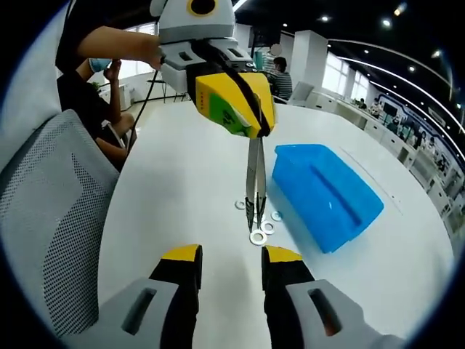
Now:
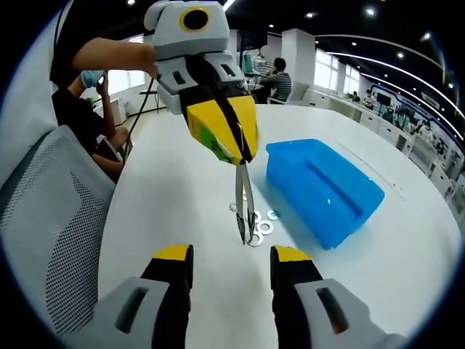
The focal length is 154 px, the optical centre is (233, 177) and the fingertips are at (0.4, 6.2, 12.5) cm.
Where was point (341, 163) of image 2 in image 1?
[344, 170]
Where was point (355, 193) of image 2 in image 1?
[356, 201]
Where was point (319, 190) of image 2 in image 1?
[321, 196]
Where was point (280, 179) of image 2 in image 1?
[286, 181]
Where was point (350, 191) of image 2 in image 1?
[351, 199]
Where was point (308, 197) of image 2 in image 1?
[313, 201]
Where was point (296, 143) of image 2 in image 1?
[302, 147]
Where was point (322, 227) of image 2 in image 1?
[323, 231]
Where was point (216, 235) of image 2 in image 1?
[218, 234]
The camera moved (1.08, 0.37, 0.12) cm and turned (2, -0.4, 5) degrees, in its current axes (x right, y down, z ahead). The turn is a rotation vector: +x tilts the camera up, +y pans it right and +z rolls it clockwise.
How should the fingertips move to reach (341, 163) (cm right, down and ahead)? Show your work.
Match in image 1: (344, 170)
Lens distortion: too large to triangulate
Depth by eye ≈ 21.1 cm
Right of the camera ≈ 18.0 cm
Down from the camera ≈ -2.4 cm
Offset = (right, down, depth) - fingertips = (18.0, -2.4, 21.1) - (0.4, 6.2, 12.5) = (17.6, -8.6, 8.6) cm
Between the fingers? no
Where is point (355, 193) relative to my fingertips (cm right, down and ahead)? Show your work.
Match in image 1: (356, 201)
Lens distortion: too large to triangulate
Depth by eye ≈ 18.8 cm
Right of the camera ≈ 19.5 cm
Down from the camera ≈ 2.5 cm
Offset = (right, down, depth) - fingertips = (19.5, 2.5, 18.8) - (0.4, 6.2, 12.5) = (19.1, -3.7, 6.3) cm
Between the fingers? no
